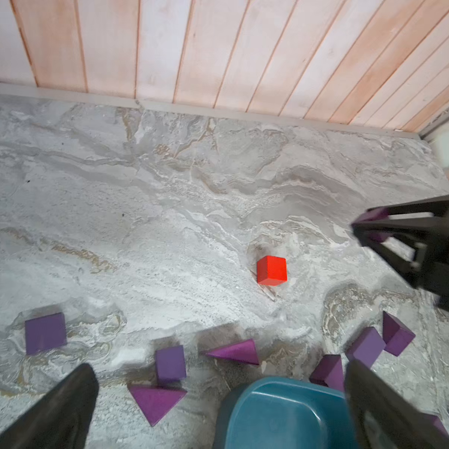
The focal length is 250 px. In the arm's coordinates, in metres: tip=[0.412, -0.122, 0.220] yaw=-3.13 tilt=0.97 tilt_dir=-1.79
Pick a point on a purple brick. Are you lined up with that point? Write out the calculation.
Purple brick: pixel (45, 329)
Going straight down, the gripper lands at: (160, 367)
Error right in the picture ≈ -0.111 m
Error up in the picture ≈ 0.029 m
Picture right, in the arm's axes = (cos(yaw), sin(yaw)) = (cos(-3.13), sin(-3.13)) = (-1.000, -0.012)
Picture up, in the arm's axes = (-sin(yaw), cos(yaw)) = (0.012, -1.000)
Move = error right × picture right + error up × picture up = -0.111 × (-1.000, -0.012) + 0.029 × (0.012, -1.000) = (0.111, -0.028) m
Target = tip + move = (0.412, -0.122) + (0.111, -0.028) = (0.523, -0.150) m
Distance to move = √(0.111² + (-0.028)²) = 0.114 m
Lined up (within 0.02 m)? 0.114 ≥ 0.02, so no
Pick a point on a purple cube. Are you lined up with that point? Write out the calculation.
Purple cube: pixel (367, 348)
Going straight down, the gripper lands at: (160, 367)
Error right in the picture ≈ 0.275 m
Error up in the picture ≈ 0.020 m
Picture right, in the arm's axes = (cos(yaw), sin(yaw)) = (cos(-3.13), sin(-3.13)) = (-1.000, -0.012)
Picture up, in the arm's axes = (-sin(yaw), cos(yaw)) = (0.012, -1.000)
Move = error right × picture right + error up × picture up = 0.275 × (-1.000, -0.012) + 0.020 × (0.012, -1.000) = (-0.275, -0.023) m
Target = tip + move = (0.412, -0.122) + (-0.275, -0.023) = (0.137, -0.145) m
Distance to move = √((-0.275)² + (-0.023)²) = 0.276 m
Lined up (within 0.02 m)? 0.276 ≥ 0.02, so no
